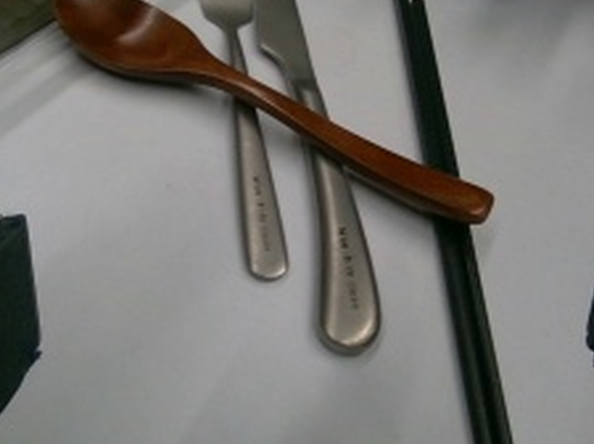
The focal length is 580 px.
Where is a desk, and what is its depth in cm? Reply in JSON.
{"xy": [138, 408], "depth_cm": 14.4}
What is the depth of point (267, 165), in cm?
20.2
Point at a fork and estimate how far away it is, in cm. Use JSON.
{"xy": [252, 146], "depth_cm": 20.5}
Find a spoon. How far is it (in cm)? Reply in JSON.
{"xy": [257, 91], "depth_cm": 20.7}
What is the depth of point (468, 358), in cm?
16.3
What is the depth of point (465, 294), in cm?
17.6
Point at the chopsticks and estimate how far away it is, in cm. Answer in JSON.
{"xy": [460, 265], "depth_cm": 18.2}
